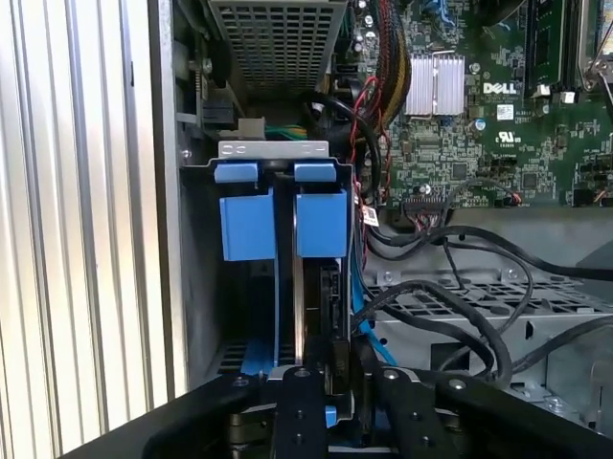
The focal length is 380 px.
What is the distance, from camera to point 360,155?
9.54 inches

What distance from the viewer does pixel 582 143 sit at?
0.988 feet

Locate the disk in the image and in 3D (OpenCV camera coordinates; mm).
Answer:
[330, 306], at (11, 31, 163)

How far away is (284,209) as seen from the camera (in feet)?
0.546

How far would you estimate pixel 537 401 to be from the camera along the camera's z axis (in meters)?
0.214

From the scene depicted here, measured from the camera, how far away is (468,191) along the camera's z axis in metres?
0.298

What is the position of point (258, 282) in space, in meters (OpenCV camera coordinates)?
(-0.038, 0.038, 0.302)

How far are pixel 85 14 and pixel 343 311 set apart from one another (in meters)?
0.298

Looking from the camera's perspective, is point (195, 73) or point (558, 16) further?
point (558, 16)

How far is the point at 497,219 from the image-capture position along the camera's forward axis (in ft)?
1.031

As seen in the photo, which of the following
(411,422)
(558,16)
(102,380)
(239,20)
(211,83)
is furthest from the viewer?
(102,380)

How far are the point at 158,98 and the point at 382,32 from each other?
0.140m

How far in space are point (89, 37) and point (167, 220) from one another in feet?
0.768

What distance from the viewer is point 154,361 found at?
1.014 ft

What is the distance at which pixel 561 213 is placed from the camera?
0.318 meters

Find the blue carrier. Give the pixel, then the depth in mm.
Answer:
(321,223), 155 mm

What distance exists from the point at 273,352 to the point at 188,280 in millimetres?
84

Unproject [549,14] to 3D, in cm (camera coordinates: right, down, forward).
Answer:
(17.5, -15.9, 27.0)

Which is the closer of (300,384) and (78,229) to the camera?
(300,384)
